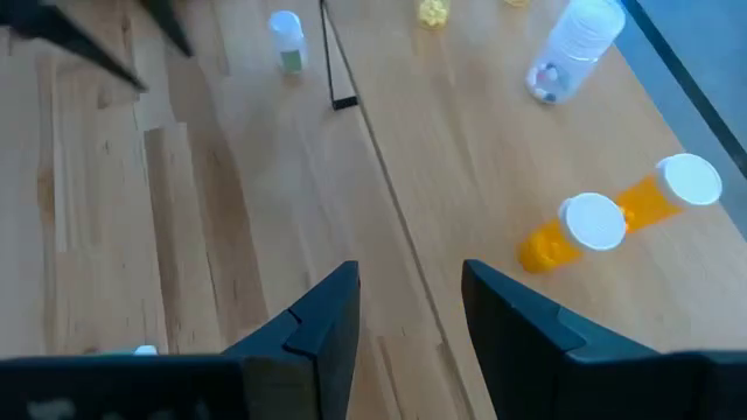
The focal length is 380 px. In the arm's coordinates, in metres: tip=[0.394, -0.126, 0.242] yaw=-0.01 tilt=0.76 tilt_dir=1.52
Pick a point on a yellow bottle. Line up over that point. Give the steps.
Yellow bottle: pixel (587, 228)
Where the gripper would land: (381, 339)
Gap right in the picture: about 0.080 m
Gap up in the picture: about 0.030 m
Picture right, in the arm's axes = (cos(yaw), sin(yaw)) = (cos(-0.01), sin(-0.01)) = (1.000, -0.010)
Picture up, in the arm's axes = (-sin(yaw), cos(yaw)) = (0.010, 1.000)
Move = gap right * picture right + gap up * picture up = 0.080 * (1.000, -0.010) + 0.030 * (0.010, 1.000) = (0.080, 0.029) m
Target = tip + move = (0.394, -0.126) + (0.080, 0.029) = (0.474, -0.097) m
Distance to move = sqrt(0.080^2 + 0.029^2) = 0.085 m
Lined up already (within 0.02 m)? 0.085 >= 0.02, so no
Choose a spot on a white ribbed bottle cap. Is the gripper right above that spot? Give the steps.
White ribbed bottle cap: pixel (590, 23)
Where the gripper would land: (381, 339)
Gap right in the picture: about 0.106 m
Gap up in the picture: about 0.149 m
Picture right, in the arm's axes = (cos(yaw), sin(yaw)) = (cos(-0.01), sin(-0.01)) = (1.000, -0.010)
Picture up, in the arm's axes = (-sin(yaw), cos(yaw)) = (0.010, 1.000)
Move = gap right * picture right + gap up * picture up = 0.106 * (1.000, -0.010) + 0.149 * (0.010, 1.000) = (0.107, 0.148) m
Target = tip + move = (0.394, -0.126) + (0.107, 0.148) = (0.501, 0.022) m
Distance to move = sqrt(0.107^2 + 0.148^2) = 0.183 m
Lined up (within 0.02 m)? 0.183 >= 0.02, so no
